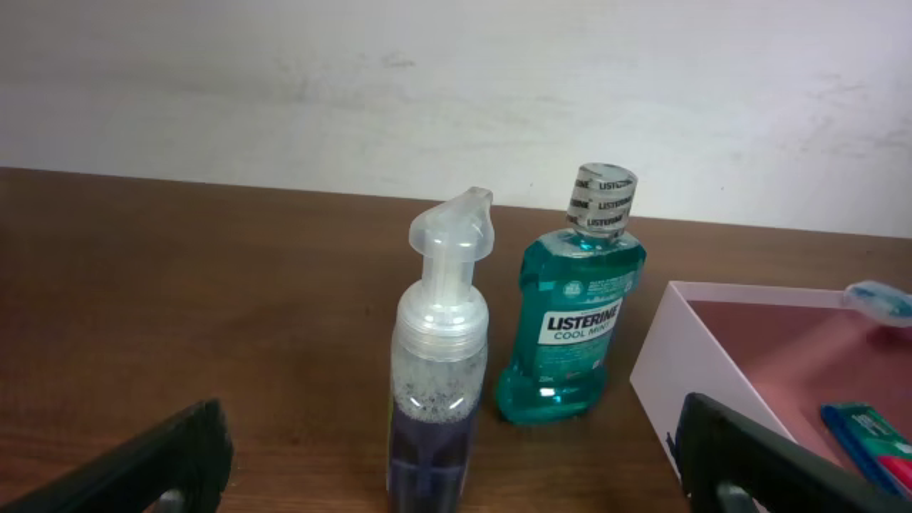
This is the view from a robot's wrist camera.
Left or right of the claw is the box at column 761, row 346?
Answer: right
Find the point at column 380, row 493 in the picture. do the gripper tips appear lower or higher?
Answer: higher
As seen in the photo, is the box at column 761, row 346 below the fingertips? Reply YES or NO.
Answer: NO
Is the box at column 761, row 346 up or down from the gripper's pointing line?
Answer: down
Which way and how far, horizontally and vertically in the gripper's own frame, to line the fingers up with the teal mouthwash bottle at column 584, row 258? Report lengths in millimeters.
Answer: right by 68 mm, then down by 37 mm
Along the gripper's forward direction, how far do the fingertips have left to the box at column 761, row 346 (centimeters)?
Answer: 20.6 cm
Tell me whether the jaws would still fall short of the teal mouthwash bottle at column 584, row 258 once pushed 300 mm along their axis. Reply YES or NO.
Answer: NO
